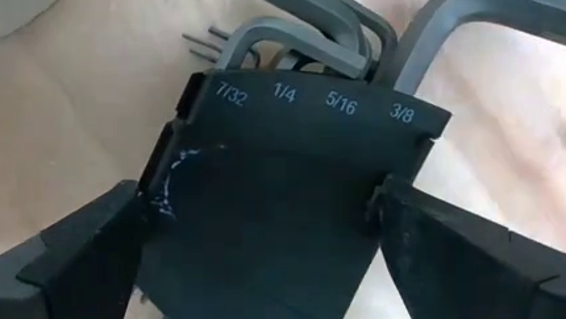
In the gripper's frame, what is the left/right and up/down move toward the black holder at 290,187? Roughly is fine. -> Move 0 centimeters to the right and 1 centimeter up to align with the black holder at 290,187.
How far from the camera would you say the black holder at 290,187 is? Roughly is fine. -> 10 centimeters or so.
